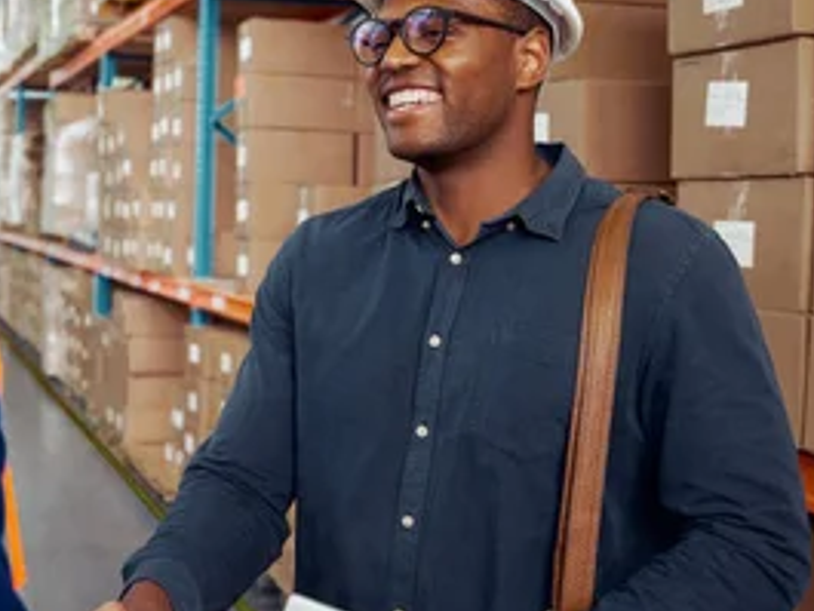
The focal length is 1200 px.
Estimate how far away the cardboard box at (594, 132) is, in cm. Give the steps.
Endpoints: (535, 130), (669, 130)
Physical size ≈ 28.9 cm
Size in pixels = 669 − 535 = 134 px
Depth = focal length × physical size ÷ size in pixels = 1200 × 28.9 ÷ 134 = 258.8 cm
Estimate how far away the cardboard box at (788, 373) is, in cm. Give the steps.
Endpoints: (765, 310), (803, 443)
Physical size ≈ 23.2 cm
Size in pixels = √((803 − 765)² + (443 − 310)²) = 138 px
Depth = focal length × physical size ÷ size in pixels = 1200 × 23.2 ÷ 138 = 201.7 cm
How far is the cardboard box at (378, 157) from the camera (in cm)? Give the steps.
Endpoints: (378, 129), (378, 190)
Physical size ≈ 25.2 cm
Size in pixels = 190 − 129 = 61 px
Depth = focal length × physical size ÷ size in pixels = 1200 × 25.2 ÷ 61 = 495.7 cm
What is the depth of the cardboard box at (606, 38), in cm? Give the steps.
Endpoints: (551, 73), (668, 72)
Physical size ≈ 26.1 cm
Size in pixels = √((668 − 551)² + (73 − 72)²) = 117 px
Depth = focal length × physical size ÷ size in pixels = 1200 × 26.1 ÷ 117 = 267.7 cm
